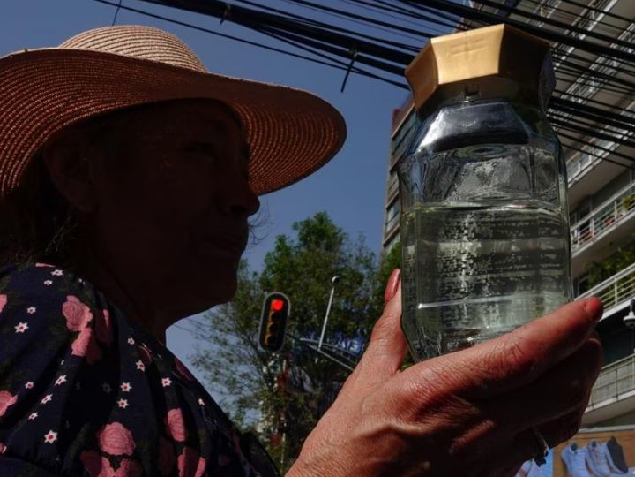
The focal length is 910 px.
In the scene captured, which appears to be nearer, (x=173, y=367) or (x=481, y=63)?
(x=481, y=63)

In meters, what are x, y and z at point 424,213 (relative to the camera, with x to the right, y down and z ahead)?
(0.12, -0.03, 0.99)

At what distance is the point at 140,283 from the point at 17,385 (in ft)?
1.91

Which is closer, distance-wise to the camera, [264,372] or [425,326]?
[425,326]

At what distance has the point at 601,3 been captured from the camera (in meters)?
25.1

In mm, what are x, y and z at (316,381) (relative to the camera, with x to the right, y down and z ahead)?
(-37, 3821, 24391)

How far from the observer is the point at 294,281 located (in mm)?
24853

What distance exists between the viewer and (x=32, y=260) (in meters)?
1.54

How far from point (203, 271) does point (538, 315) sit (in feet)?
2.84

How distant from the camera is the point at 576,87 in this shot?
20941 millimetres

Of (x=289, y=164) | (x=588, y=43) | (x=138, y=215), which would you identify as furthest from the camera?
(x=588, y=43)

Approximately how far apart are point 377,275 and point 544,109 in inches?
965

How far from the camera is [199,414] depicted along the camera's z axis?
1.26 meters

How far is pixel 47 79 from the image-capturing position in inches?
70.0

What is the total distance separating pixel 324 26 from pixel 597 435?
13.0 meters

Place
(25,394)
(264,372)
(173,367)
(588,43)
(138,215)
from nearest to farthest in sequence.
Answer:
(25,394) → (173,367) → (138,215) → (588,43) → (264,372)

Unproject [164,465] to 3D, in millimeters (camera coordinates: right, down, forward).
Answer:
(-192, 285, 1134)

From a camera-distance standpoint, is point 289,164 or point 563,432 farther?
point 289,164

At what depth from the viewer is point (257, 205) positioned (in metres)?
1.78

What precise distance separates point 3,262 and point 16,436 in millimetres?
635

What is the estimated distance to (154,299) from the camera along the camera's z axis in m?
1.63

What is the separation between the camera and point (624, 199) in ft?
81.5

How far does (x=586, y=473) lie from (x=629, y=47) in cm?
1190
